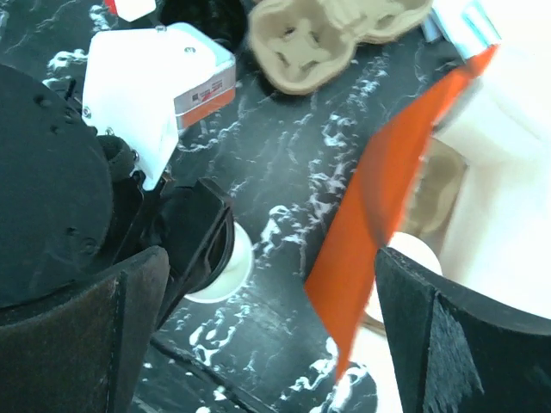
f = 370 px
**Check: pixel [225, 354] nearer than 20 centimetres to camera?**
No.

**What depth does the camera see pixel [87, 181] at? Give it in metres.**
0.103 metres.

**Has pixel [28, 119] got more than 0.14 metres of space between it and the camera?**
No.

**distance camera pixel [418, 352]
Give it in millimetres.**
100 millimetres.

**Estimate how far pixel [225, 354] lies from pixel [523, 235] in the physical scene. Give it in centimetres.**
35.0 centimetres.

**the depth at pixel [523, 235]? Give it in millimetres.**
301 millimetres.

